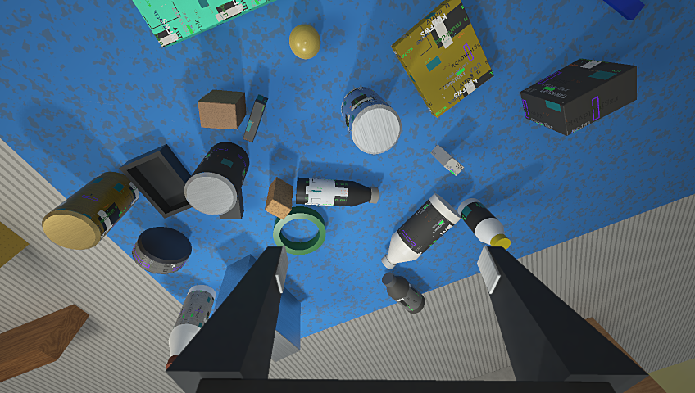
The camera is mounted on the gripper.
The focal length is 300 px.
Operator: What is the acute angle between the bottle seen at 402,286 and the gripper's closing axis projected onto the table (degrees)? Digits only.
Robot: 52
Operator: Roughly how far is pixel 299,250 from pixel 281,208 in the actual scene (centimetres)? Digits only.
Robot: 14.8
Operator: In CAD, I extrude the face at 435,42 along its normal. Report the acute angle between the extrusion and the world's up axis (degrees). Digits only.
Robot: 0
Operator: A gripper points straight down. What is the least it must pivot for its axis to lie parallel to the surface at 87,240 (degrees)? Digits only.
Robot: 90
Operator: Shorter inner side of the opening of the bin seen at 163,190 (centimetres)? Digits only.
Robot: 5.5
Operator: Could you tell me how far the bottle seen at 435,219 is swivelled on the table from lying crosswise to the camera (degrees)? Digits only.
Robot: 51
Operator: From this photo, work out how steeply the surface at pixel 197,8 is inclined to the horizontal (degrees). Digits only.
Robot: 0
